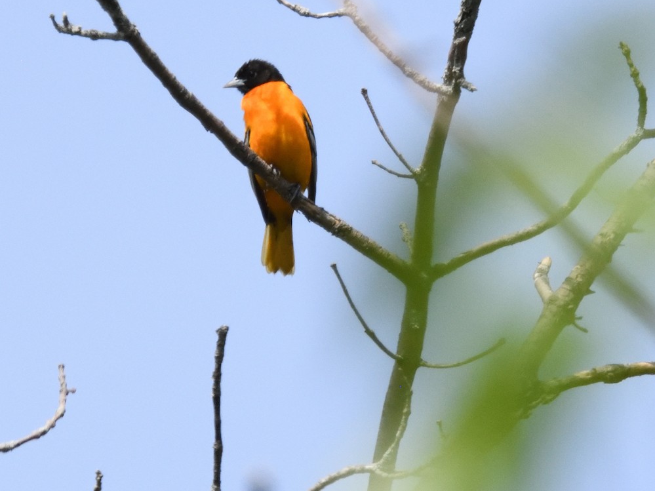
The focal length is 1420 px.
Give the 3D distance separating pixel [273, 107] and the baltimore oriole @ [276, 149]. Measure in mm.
45
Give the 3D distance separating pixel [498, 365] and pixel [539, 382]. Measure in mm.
20
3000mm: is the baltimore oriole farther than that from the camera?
no
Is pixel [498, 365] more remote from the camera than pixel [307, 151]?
no
